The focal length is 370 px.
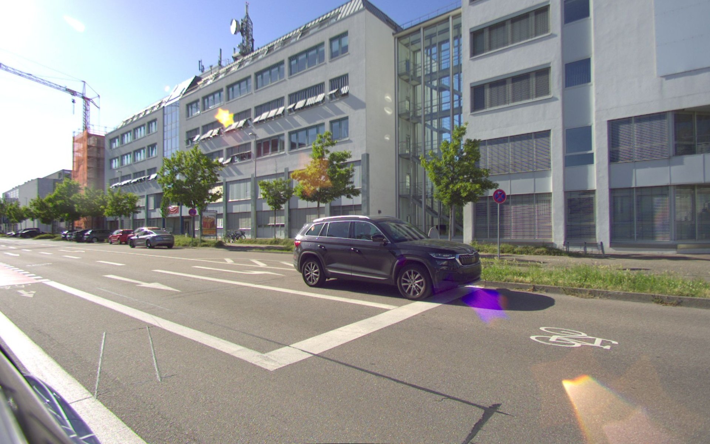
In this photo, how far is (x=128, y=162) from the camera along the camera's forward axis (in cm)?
6136

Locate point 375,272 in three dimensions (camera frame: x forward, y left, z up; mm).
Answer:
(7659, -535, -1039)

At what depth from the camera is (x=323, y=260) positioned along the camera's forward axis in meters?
8.77

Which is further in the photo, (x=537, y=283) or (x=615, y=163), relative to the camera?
(x=615, y=163)

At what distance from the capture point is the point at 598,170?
19.4 metres

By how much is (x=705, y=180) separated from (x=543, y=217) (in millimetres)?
6993

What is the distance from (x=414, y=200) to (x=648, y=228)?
16.5 meters

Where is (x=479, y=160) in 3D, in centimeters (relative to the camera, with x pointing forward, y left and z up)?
(1964, -690, 311)

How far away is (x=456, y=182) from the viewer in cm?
2205

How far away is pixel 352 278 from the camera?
315 inches

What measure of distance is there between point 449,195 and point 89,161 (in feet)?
248

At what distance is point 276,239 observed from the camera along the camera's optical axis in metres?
30.6

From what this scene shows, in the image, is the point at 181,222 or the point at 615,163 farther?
the point at 181,222

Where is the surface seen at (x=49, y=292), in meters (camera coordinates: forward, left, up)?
(8.97, 7.30, -1.68)

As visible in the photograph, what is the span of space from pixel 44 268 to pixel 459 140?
793 inches

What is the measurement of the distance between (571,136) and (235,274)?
22480 millimetres

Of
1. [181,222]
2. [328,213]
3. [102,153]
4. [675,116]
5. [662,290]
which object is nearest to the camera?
[662,290]

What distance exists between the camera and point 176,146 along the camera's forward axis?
51.1m

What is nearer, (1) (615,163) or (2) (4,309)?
(2) (4,309)

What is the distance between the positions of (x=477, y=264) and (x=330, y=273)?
3223 mm

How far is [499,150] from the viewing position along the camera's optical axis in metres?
22.8

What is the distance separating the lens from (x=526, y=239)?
862 inches

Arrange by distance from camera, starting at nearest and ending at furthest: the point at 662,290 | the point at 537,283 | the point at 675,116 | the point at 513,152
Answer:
1. the point at 662,290
2. the point at 537,283
3. the point at 675,116
4. the point at 513,152
